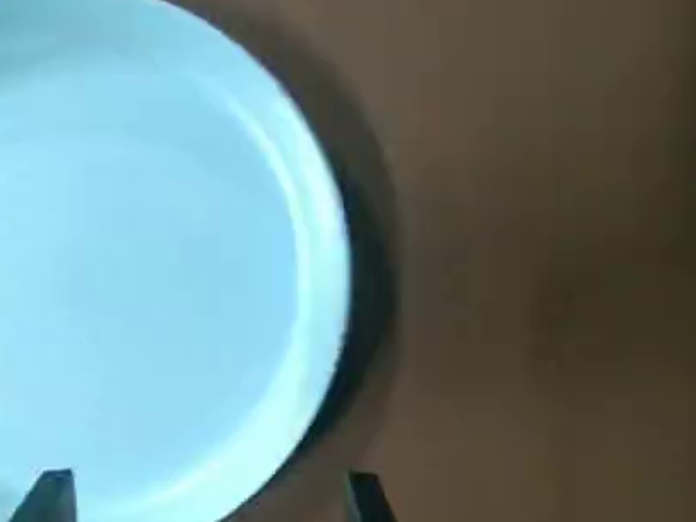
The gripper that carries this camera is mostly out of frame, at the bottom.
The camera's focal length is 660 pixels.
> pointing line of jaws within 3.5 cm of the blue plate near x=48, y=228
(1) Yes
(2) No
(2)
